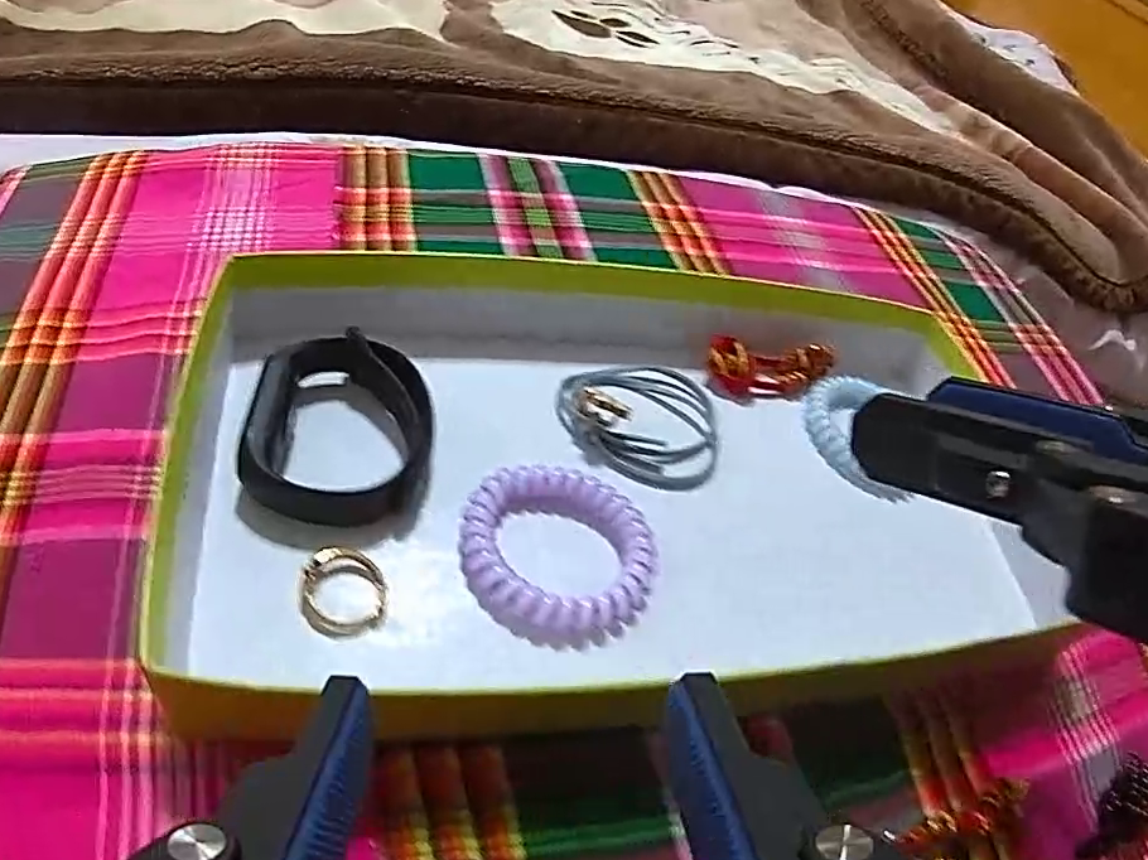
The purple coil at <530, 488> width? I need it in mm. Approximately 54mm
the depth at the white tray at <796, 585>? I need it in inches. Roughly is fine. Approximately 9in
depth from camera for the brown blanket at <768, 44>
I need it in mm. Approximately 944mm
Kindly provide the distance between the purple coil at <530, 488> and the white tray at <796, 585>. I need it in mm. Approximately 86mm
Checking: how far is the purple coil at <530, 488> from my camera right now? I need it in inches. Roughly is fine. Approximately 9in
